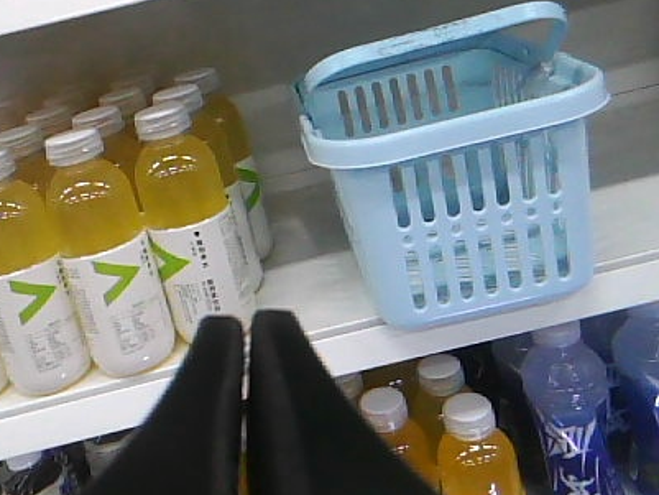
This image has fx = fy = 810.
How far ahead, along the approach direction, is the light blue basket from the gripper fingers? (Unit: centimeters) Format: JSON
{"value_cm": 37.1}
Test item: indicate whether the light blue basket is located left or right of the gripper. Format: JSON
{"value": "right"}
